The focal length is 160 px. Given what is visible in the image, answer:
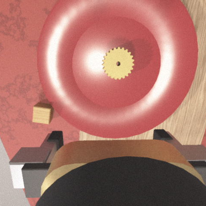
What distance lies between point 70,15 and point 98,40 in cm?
5.7

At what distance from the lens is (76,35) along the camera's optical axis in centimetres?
25.8

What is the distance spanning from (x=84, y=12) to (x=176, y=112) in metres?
0.24

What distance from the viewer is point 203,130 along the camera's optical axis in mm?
327

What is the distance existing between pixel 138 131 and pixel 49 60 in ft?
0.66

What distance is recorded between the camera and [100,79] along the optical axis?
0.28 metres

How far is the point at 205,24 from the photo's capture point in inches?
10.81

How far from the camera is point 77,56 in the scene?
26.8 centimetres

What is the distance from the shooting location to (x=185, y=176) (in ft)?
0.16

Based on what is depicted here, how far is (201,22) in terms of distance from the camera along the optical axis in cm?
27.4

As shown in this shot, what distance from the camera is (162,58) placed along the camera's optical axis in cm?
27.9

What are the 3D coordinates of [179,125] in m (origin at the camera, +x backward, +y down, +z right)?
(-0.320, 0.045, 0.147)

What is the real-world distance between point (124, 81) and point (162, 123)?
114 millimetres

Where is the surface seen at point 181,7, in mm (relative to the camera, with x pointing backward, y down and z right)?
(-250, -146, 118)

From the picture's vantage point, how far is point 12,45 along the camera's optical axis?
26.0cm

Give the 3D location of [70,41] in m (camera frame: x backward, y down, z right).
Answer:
(-0.258, -0.101, -0.054)
